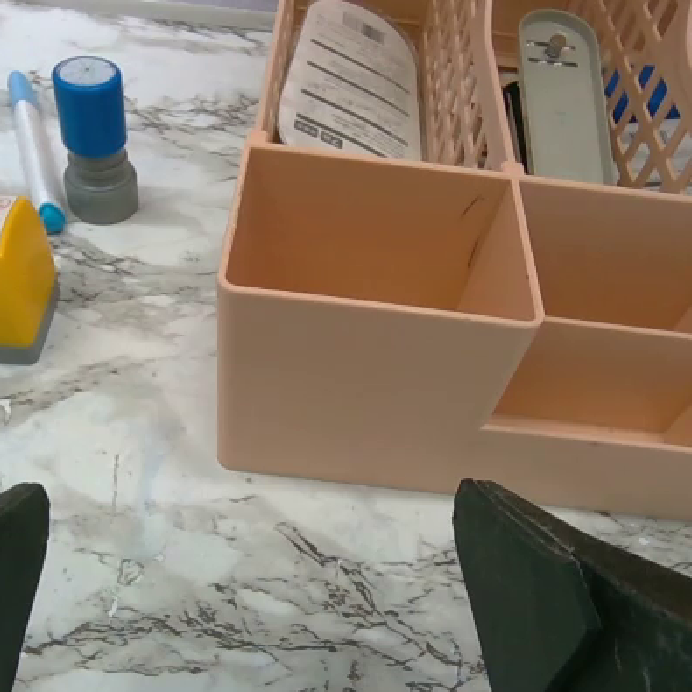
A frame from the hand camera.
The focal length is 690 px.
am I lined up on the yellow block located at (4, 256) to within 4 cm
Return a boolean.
false

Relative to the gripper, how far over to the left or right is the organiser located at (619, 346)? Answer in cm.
That's 11.5 cm to the right.

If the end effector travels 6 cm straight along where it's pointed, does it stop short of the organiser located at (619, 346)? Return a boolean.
true

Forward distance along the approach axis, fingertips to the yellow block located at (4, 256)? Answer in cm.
It's 10.4 cm.

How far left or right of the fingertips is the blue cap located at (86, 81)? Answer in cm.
Around 6.7 cm to the left.

